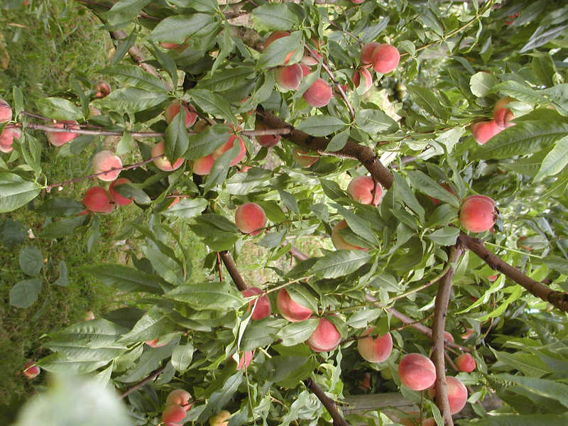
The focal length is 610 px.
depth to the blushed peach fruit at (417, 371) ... 110.9cm
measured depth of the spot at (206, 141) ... 105.7cm
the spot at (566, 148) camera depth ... 81.6cm
